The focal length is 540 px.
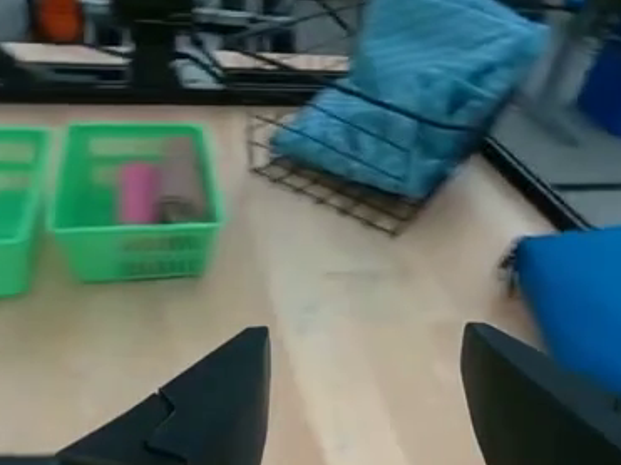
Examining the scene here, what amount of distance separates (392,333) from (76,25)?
2344mm

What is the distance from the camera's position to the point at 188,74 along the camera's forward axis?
62.4cm

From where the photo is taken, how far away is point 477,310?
0.41 meters

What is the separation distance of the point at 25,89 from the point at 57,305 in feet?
1.04

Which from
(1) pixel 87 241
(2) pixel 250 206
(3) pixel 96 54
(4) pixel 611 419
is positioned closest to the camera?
(4) pixel 611 419

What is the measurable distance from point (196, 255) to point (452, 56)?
13.12 inches

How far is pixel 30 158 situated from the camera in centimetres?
43.1

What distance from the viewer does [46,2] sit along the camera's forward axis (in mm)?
2215

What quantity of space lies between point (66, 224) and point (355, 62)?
0.36 meters

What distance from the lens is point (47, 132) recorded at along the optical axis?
0.42m

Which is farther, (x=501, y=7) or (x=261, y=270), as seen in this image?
(x=501, y=7)

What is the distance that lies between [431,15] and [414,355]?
0.37 m

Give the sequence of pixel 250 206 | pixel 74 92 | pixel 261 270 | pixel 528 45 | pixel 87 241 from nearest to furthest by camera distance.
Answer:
pixel 87 241 → pixel 261 270 → pixel 250 206 → pixel 528 45 → pixel 74 92

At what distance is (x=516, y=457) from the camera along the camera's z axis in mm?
81

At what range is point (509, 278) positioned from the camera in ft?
1.42

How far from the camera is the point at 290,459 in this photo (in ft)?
0.95

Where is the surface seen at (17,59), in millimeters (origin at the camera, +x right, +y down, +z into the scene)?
(-301, -178, 559)

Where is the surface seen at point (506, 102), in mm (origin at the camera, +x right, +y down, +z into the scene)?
(192, -127, 531)

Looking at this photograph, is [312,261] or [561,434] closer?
[561,434]

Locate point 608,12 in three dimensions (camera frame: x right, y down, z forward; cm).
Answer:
(151.2, -111.6, 275.1)

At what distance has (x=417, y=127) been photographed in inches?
18.19

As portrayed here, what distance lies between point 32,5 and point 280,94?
2.06 metres
